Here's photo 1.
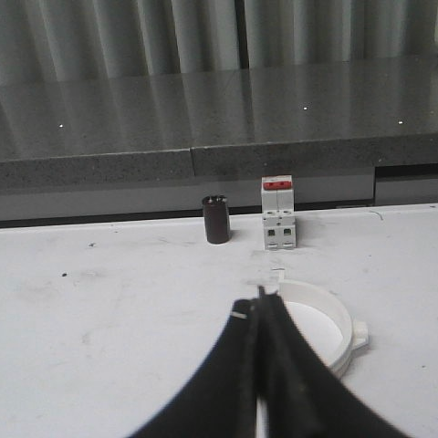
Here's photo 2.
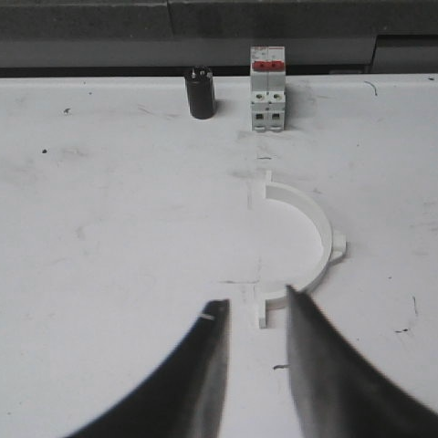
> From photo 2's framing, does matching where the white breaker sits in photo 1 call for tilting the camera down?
no
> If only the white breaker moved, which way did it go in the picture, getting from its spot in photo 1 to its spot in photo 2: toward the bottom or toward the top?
toward the top
